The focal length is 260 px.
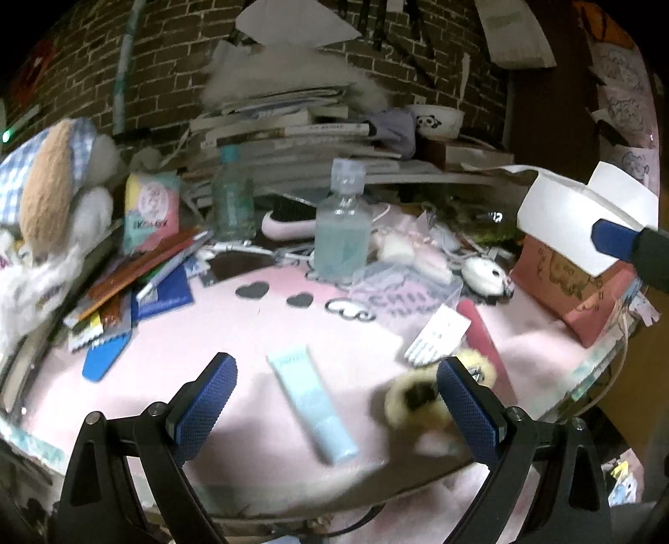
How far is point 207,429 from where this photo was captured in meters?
0.076

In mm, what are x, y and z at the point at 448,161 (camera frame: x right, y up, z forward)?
(180, 195, 341)

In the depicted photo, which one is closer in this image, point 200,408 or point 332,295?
point 200,408

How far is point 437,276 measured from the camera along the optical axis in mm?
231

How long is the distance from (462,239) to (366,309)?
23.1 centimetres

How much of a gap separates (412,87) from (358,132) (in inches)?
16.78

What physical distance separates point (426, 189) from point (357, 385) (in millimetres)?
418

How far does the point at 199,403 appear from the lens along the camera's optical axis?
0.073 metres

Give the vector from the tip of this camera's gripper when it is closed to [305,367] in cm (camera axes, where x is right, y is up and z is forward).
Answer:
(-1.6, -1.1, 1.0)

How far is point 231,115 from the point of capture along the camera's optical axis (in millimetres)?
300

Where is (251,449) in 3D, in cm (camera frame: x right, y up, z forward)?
(-4.0, -7.9, 10.1)

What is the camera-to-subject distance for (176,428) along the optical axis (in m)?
0.058

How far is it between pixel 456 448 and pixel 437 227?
1.018 feet

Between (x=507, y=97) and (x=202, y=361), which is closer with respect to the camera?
(x=202, y=361)

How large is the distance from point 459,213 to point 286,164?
31.1 cm

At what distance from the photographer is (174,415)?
0.062 meters

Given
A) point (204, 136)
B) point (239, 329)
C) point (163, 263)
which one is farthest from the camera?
point (204, 136)

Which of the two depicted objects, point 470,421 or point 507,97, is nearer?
point 470,421

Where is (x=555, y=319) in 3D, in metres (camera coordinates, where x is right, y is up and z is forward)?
(0.239, -0.037, 0.201)

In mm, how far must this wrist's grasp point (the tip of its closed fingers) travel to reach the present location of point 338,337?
43

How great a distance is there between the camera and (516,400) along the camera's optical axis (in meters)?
0.127

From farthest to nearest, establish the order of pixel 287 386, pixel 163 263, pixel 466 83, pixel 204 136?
1. pixel 466 83
2. pixel 204 136
3. pixel 163 263
4. pixel 287 386

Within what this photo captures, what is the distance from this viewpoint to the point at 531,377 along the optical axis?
5.60 inches

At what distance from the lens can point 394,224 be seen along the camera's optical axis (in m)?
0.307

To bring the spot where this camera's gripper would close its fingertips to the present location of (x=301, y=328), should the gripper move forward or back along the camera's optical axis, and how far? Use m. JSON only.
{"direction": "forward", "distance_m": 0.047}

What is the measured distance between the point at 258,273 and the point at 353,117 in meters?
0.317

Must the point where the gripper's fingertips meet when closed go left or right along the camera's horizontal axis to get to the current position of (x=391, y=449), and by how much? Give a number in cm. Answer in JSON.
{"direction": "right", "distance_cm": 2.9}
